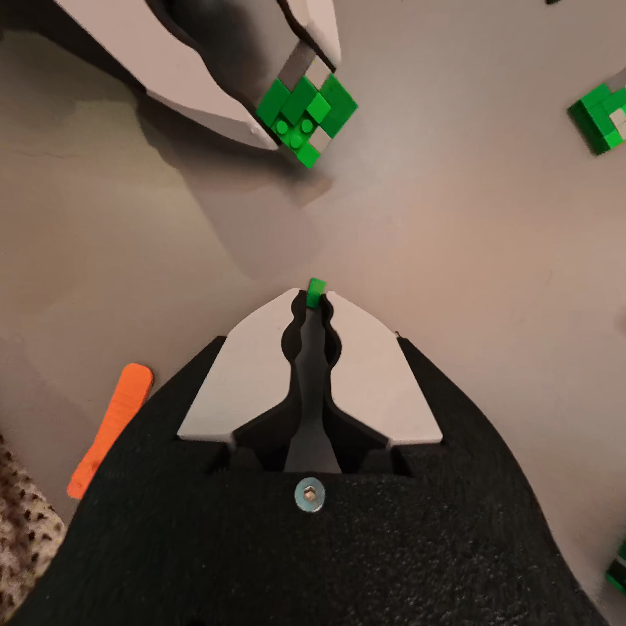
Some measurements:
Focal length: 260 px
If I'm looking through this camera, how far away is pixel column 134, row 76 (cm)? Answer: Close to 10.1 centimetres.
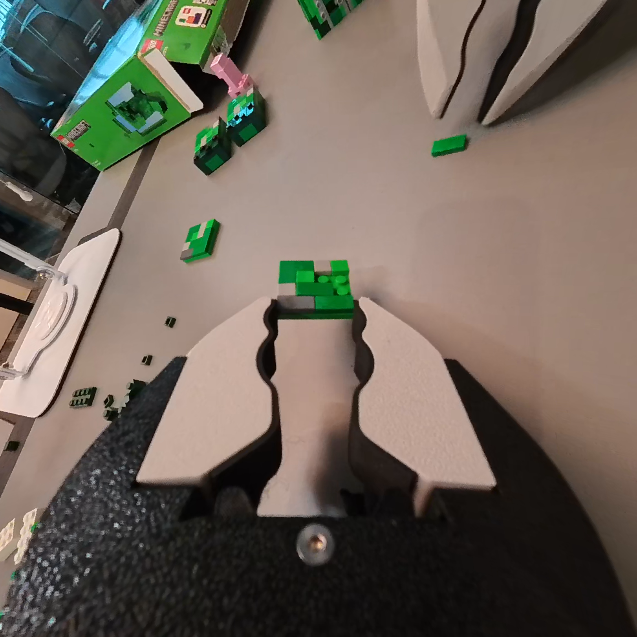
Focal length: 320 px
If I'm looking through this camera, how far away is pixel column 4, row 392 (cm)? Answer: Close to 37.3 centimetres.
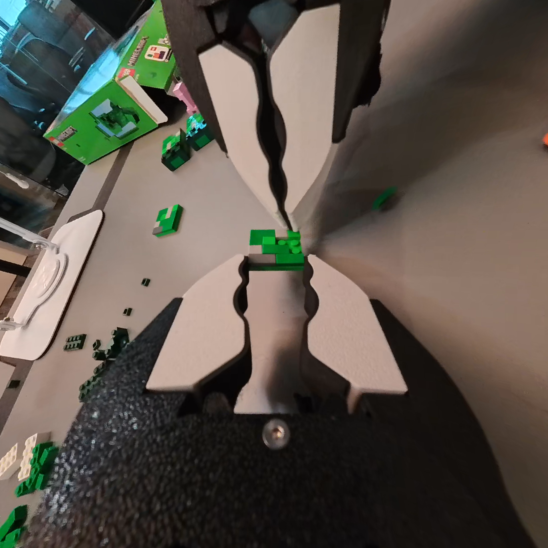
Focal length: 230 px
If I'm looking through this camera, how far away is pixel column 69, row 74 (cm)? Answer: Close to 247.7 centimetres.
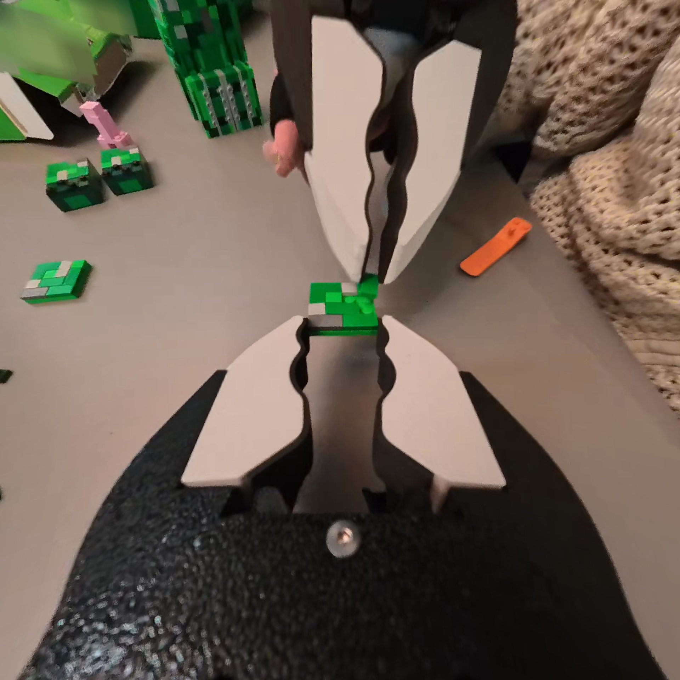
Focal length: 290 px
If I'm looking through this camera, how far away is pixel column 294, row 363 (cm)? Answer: Close to 9.7 centimetres.
